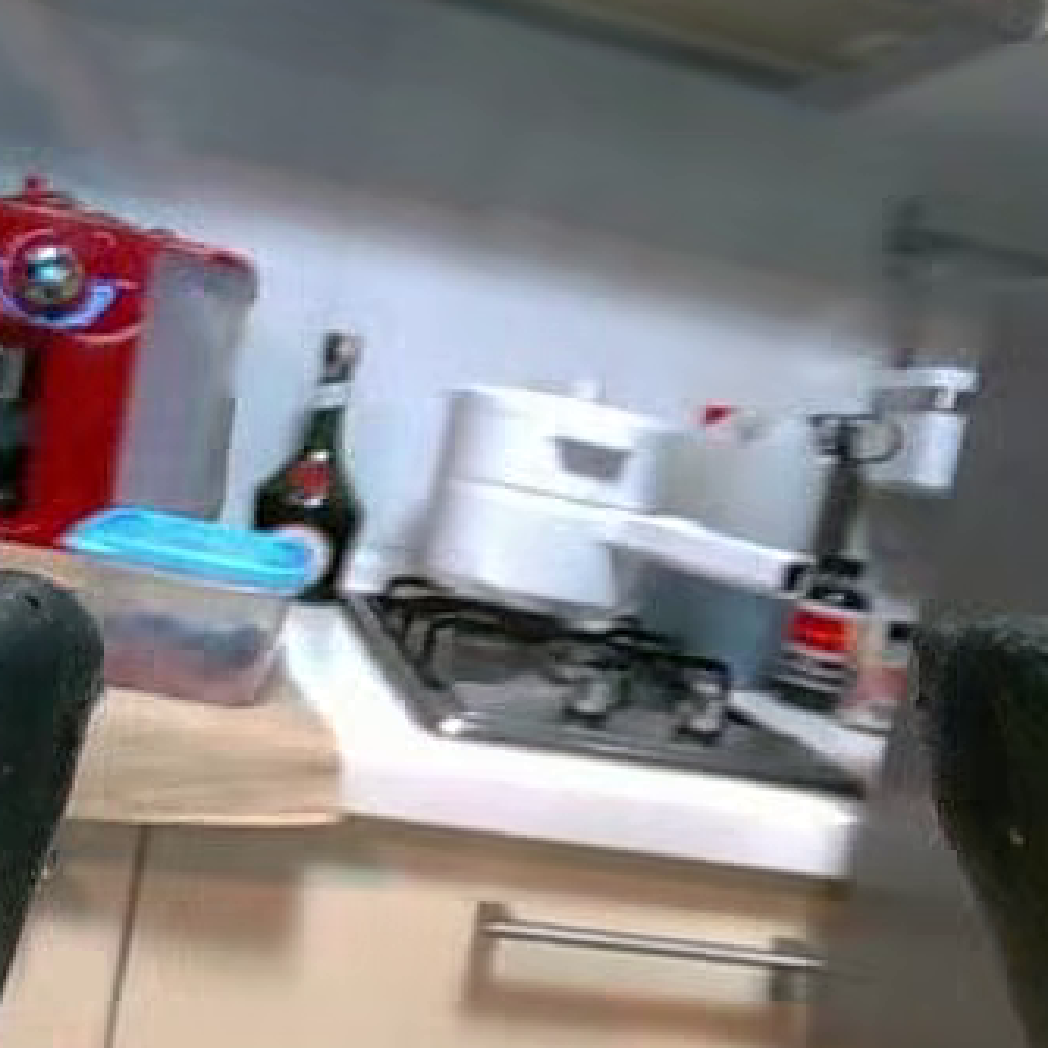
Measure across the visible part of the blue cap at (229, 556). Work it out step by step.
Real span ≈ 12.6 cm
Endpoints: (76, 526), (313, 573)
Apparent span = √((313 - 76)² + (573 - 526)²) = 242 px
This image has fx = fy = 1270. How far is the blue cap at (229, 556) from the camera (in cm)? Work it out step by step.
Distance = focal length · real span / apparent span = 1270 · 12.6 / 242 = 66.1 cm
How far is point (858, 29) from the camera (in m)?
1.036
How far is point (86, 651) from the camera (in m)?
0.101
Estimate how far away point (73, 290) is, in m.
0.914
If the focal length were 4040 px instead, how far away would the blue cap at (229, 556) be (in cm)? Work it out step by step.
Distance = focal length · real span / apparent span = 4040 · 12.6 / 242 = 210.3 cm
